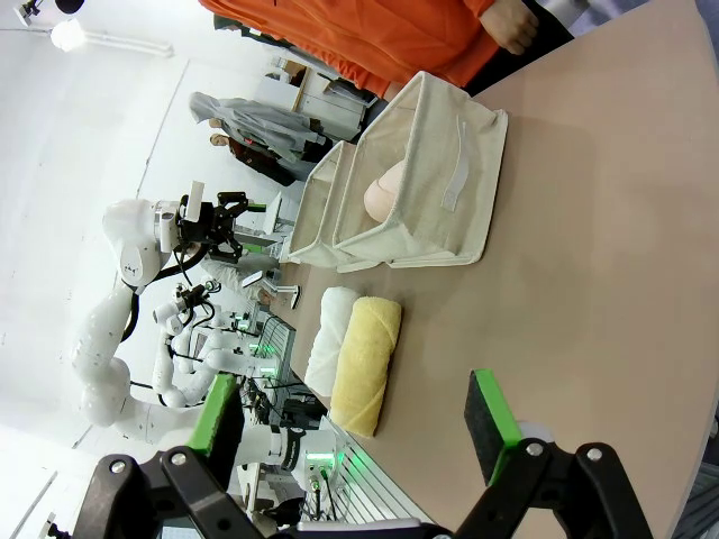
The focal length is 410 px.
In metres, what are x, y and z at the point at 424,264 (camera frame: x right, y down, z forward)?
(0.092, -0.018, 0.592)

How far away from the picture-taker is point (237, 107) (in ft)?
7.95

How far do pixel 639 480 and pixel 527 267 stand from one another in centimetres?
24.5

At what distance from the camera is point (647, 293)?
26.4cm

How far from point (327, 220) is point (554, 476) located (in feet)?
2.18

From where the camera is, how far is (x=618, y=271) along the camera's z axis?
297 millimetres

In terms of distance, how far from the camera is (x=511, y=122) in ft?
1.59

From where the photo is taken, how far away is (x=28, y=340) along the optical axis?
12.004 feet

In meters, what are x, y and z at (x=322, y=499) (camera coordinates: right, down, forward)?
(-0.105, 0.619, 1.022)

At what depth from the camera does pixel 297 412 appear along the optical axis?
2.35 meters

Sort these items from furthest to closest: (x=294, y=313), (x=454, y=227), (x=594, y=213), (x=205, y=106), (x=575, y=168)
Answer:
(x=205, y=106), (x=294, y=313), (x=454, y=227), (x=575, y=168), (x=594, y=213)

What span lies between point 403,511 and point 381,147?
70.2 centimetres

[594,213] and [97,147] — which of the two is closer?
[594,213]

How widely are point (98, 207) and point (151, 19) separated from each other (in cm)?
238.2

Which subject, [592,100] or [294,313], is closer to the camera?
[592,100]

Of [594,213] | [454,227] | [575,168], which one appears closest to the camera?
[594,213]

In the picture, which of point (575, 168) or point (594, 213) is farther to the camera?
point (575, 168)

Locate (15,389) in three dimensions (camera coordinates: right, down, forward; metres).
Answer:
(-4.181, 1.356, 3.525)

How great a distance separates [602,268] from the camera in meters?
0.31

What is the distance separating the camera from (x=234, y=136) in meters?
2.73

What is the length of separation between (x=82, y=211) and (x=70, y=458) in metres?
2.82

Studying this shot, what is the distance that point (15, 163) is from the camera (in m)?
3.64

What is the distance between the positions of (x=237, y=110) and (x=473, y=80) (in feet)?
6.77
